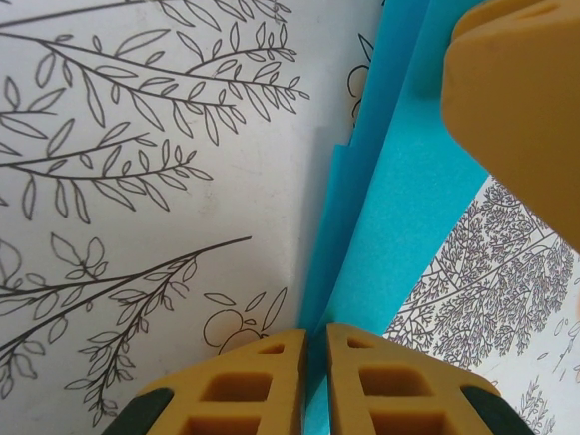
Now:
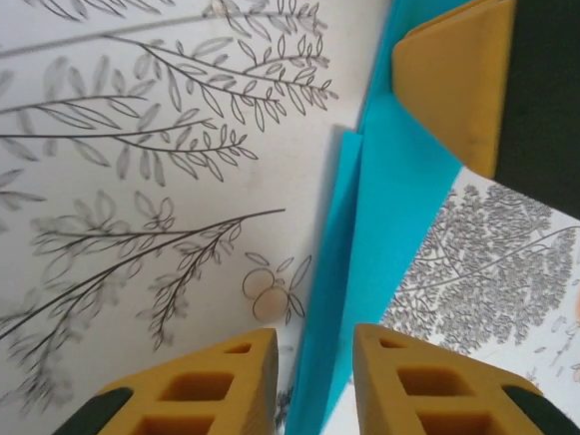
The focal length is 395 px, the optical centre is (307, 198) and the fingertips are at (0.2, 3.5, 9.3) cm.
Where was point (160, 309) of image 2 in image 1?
[97, 376]
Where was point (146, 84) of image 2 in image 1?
[53, 94]
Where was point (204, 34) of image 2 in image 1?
[129, 25]
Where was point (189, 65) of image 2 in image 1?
[111, 66]
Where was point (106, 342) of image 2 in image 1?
[25, 427]
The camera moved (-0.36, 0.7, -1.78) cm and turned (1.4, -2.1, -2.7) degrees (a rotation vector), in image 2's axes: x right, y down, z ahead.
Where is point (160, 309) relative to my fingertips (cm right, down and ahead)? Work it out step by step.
Match in image 1: (97, 376)
Lens distortion: small
Corrected for the turn = (97, 376) rotated by (-1.4, 2.1, 2.7) degrees = (105, 374)
Parallax in y = 374 - 309 = 65 px
Pixels from centre = 374 - 198 = 176 px
Depth = (focal length * move down - pixels from centre * move ahead) / parallax = (395 * 0.7 - 176 * (-1.78)) / 65 = (276.5 - (-313.28)) / 65 = 589.78 / 65 = 9.1 cm
Right of the camera = (x - centre x) * depth / focal length = (160 - 307) * 9.1 / 395 = -3.4 cm
Down from the camera = (y - centre y) * depth / focal length = (309 - 198) * 9.1 / 395 = 2.6 cm
Offset = (right, down, depth) - fingertips = (-3.4, 2.6, 9.1) - (0.2, 3.5, 9.3) = (-3.6, -0.9, -0.2) cm
Between the fingers? maybe
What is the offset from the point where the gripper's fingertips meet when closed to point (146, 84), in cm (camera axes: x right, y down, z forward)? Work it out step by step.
Match in image 1: (53, 94)
Lens distortion: small
Corrected for the turn = (53, 94) rotated by (-1.4, 2.1, 2.7) degrees = (79, 95)
Parallax in x = 79 - 146 = -67 px
Pixels from centre = 79 - 307 = -228 px
Depth = (focal length * move right - pixels from centre * move ahead) / parallax = (395 * (-0.36) - (-228) * (-1.78)) / (-67) = (-142.2 - 405.84) / (-67) = -548.04 / (-67) = 8.2 cm
Right of the camera = (x - centre x) * depth / focal length = (146 - 307) * 8.2 / 395 = -3.3 cm
Down from the camera = (y - centre y) * depth / focal length = (84 - 198) * 8.2 / 395 = -2.4 cm
Offset = (right, down, depth) - fingertips = (-3.3, -2.4, 8.2) - (0.2, 3.5, 9.3) = (-3.5, -5.9, -1.1) cm
Between the fingers? no
